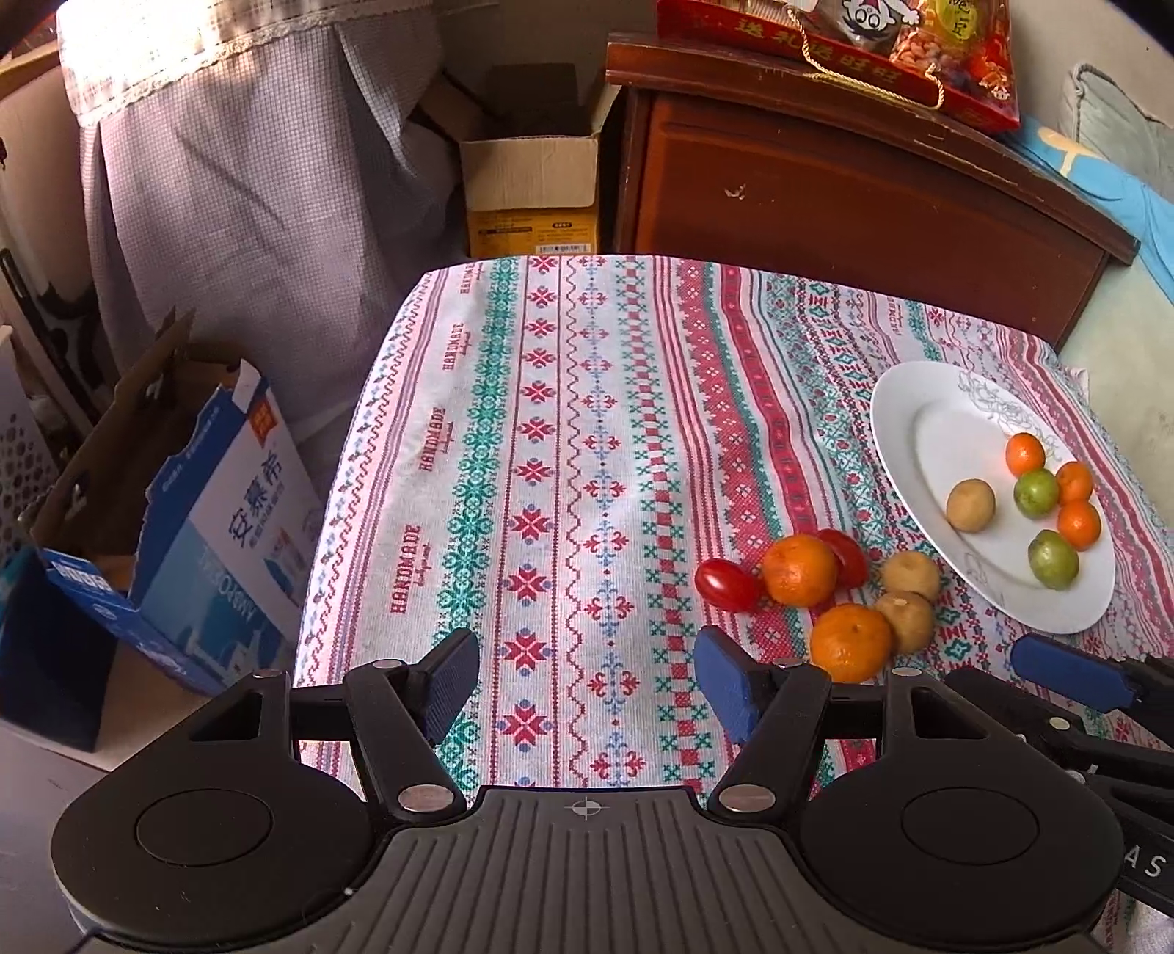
The picture puts the red cherry tomato @ [723, 584] at a depth of 21.1 centimetres.
The span of the red cherry tomato @ [723, 584] from edge to edge is 1.8 centimetres.
